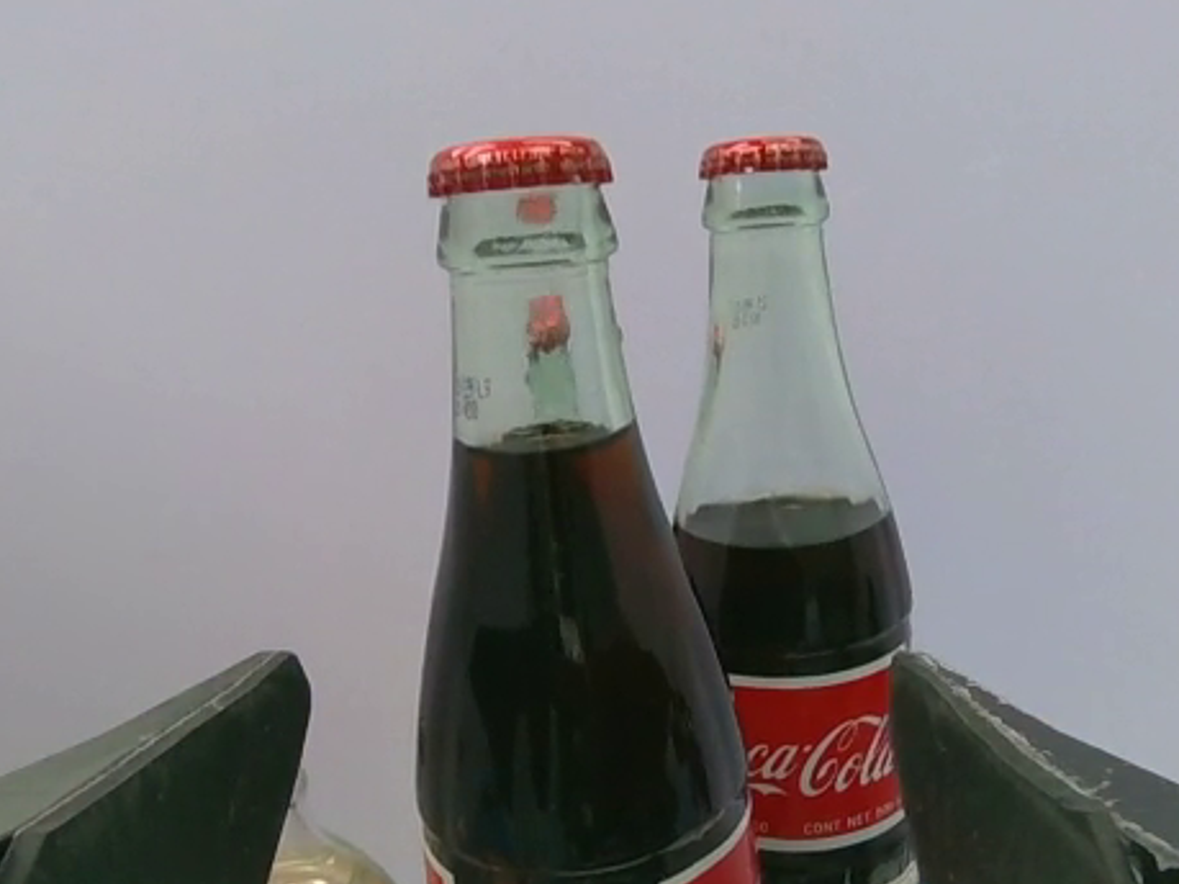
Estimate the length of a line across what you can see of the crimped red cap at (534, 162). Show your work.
True size ≈ 2.6 cm
Edge pixels: (431, 171), (605, 156)
Size in pixels = √((605 − 431)² + (171 − 156)²) = 175 px
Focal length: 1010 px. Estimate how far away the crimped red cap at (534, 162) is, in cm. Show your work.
Depth = focal length × true size / size in pixels = 1010 × 2.6 / 175 = 15.0 cm
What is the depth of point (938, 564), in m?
0.553
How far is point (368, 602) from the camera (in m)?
0.492
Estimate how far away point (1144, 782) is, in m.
0.095
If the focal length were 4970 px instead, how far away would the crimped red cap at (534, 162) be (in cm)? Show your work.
Depth = focal length × true size / size in pixels = 4970 × 2.6 / 175 = 73.8 cm
